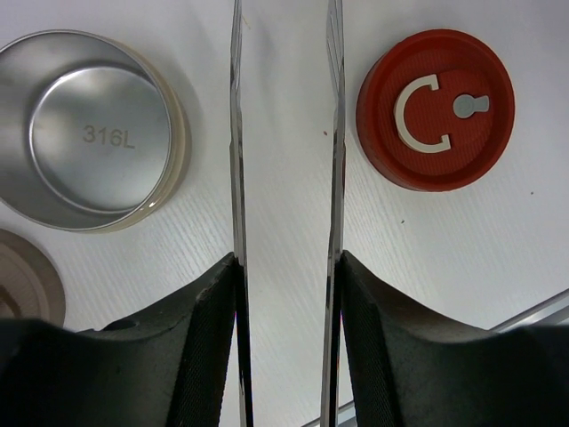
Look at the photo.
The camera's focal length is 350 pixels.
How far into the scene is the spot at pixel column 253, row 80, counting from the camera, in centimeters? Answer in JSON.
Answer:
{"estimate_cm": 25}
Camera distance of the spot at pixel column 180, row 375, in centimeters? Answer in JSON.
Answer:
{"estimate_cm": 7}
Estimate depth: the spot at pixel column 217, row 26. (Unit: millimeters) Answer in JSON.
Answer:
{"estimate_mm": 245}
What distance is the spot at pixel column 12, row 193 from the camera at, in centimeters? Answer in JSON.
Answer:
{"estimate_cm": 20}
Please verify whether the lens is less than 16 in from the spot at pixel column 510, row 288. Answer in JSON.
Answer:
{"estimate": true}
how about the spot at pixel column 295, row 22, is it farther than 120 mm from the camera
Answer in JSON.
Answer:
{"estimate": true}
